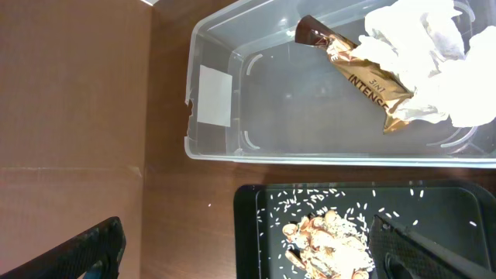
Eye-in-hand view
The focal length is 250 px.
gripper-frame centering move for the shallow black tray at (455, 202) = right 19 cm / down 8 cm
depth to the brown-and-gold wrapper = 26 cm
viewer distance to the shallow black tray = 23 cm
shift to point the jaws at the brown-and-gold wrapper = right 13 cm / up 1 cm
